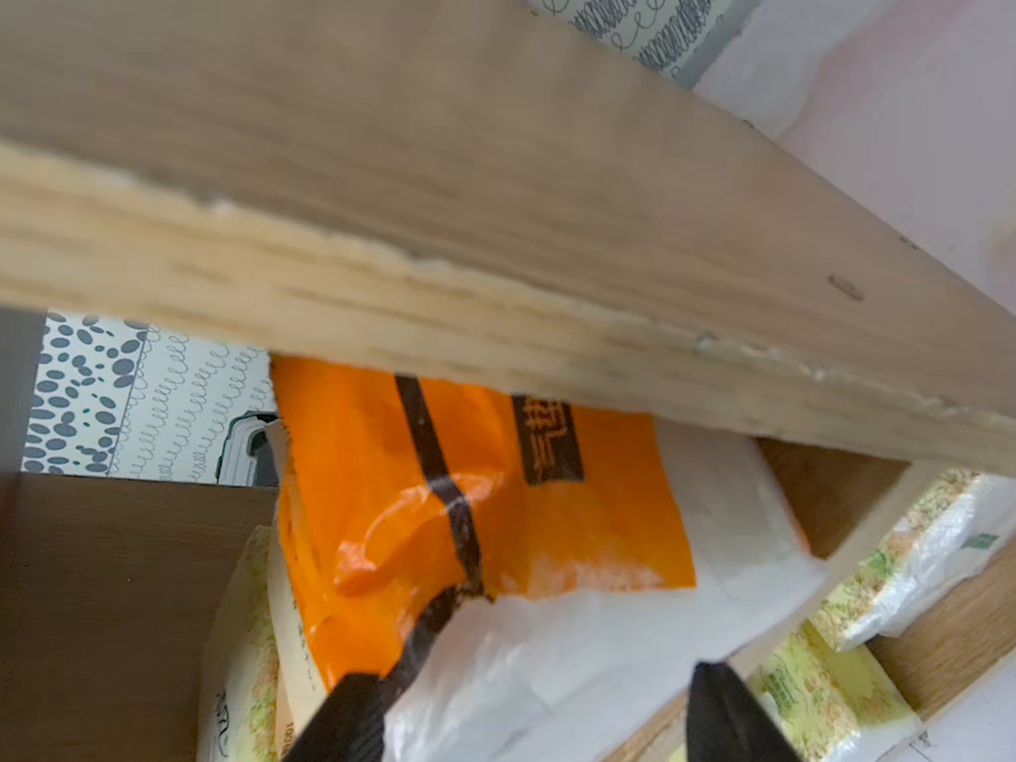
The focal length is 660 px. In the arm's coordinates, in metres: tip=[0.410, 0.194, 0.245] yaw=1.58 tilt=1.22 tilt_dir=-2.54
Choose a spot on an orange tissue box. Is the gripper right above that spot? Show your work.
Orange tissue box: at (452, 506)
Spot straight below the gripper: (536, 702)
Offset right in the image ≈ -0.009 m
Offset up in the image ≈ 0.026 m
Image right, in the arm's axes = (cos(yaw), sin(yaw)) = (cos(1.58), sin(1.58)) = (-0.009, 1.000)
Image up, in the arm's axes = (-sin(yaw), cos(yaw)) = (-1.000, -0.009)
Move = offset right × image right + offset up × image up = -0.009 × (-0.009, 1.000) + 0.026 × (-1.000, -0.009) = (-0.026, -0.009) m
Target = tip + move = (0.410, 0.194) + (-0.026, -0.009) = (0.384, 0.185) m
Distance to move = √((-0.026)² + (-0.009)²) = 0.028 m
Lined up (within 0.02 m)? 0.028 ≥ 0.02, so no
